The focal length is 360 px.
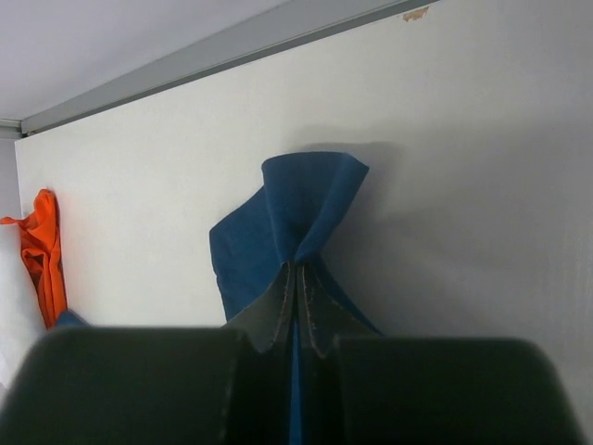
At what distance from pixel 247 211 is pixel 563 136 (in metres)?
0.153

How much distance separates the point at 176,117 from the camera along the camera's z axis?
0.262m

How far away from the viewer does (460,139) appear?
134 millimetres

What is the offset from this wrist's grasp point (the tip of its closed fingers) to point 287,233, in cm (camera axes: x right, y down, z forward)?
(-0.3, -1.5, 2.1)

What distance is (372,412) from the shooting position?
0.029 meters

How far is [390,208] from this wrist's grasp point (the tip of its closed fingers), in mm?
49

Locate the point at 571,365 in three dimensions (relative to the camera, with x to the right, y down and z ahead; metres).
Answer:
(0.090, 0.046, 0.118)

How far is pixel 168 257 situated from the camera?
0.290 meters

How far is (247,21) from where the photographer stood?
0.220 metres

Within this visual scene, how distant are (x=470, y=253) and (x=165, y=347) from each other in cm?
12.9

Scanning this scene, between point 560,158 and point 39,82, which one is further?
point 39,82

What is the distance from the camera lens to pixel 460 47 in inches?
5.17

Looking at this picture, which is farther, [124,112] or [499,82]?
[124,112]

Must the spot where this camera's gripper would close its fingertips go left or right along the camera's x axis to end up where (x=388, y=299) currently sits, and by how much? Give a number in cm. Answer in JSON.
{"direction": "right", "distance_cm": 4.2}

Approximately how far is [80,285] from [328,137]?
1.329 ft

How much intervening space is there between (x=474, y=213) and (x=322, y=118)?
8.3 centimetres

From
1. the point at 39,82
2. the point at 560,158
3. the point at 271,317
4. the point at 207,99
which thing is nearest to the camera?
the point at 271,317

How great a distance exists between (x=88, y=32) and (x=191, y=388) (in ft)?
0.995

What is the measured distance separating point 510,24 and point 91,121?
0.381 metres

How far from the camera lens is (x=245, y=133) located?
21.4cm

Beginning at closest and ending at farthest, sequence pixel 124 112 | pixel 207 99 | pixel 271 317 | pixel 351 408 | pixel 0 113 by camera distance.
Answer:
pixel 351 408
pixel 271 317
pixel 207 99
pixel 124 112
pixel 0 113

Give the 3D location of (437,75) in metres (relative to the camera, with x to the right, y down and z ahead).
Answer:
(0.054, -0.058, 0.137)

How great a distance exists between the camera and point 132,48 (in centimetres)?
28.0

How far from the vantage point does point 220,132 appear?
230 millimetres

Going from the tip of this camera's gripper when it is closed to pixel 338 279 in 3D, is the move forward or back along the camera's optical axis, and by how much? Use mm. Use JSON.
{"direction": "forward", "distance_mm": 28}

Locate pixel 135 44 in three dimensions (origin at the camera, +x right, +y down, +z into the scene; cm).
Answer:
(-12.3, -13.9, 27.2)

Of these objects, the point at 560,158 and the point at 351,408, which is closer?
the point at 351,408
